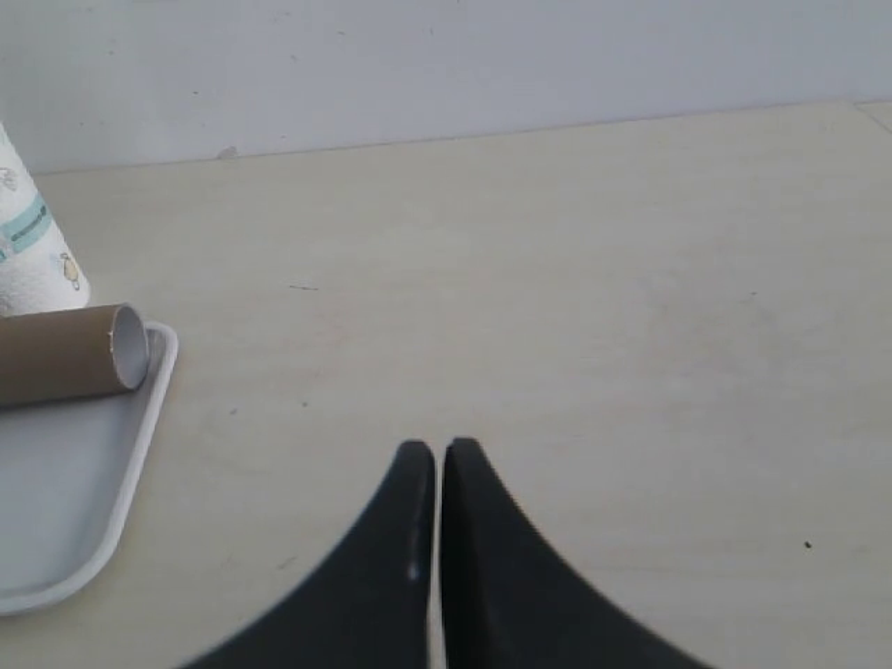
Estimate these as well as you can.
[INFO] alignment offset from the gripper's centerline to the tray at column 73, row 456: Left 0.190 m and down 0.128 m
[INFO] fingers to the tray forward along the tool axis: 0.212 m
